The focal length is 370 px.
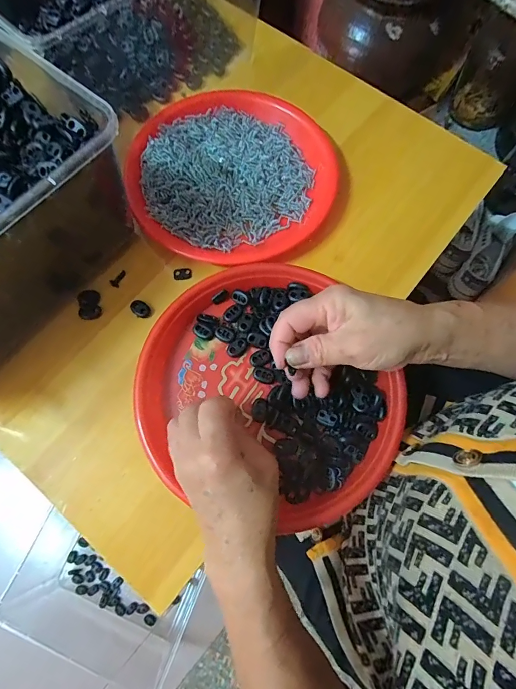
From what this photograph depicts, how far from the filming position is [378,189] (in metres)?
0.444

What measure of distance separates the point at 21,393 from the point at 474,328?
392mm

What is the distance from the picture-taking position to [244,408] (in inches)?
13.76

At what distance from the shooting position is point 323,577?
375 millimetres

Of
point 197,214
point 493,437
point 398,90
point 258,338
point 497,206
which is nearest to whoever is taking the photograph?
point 493,437

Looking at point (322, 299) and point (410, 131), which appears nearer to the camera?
point (322, 299)

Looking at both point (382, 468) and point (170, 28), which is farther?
point (170, 28)

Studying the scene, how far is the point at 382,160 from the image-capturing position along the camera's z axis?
0.449 meters

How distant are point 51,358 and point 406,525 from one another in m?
0.338

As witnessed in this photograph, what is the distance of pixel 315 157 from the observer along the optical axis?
0.427 m

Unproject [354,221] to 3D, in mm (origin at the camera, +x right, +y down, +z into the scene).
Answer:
(114, -145, 435)

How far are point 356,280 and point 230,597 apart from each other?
324 millimetres

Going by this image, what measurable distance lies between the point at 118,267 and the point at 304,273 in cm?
19.4

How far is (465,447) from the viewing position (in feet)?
0.788

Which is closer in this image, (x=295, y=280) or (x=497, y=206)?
(x=295, y=280)

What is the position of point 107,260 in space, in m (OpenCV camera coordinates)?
(-0.158, -0.089, 0.390)

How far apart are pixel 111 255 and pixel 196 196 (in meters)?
0.112

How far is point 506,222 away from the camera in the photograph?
86.7cm

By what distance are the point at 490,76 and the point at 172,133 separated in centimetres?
104.2

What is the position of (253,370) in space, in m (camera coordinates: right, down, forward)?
(-0.004, 0.025, 0.358)

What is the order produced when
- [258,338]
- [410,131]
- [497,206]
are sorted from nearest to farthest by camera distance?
[258,338]
[410,131]
[497,206]

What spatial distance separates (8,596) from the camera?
2.207ft

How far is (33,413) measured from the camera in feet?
1.116
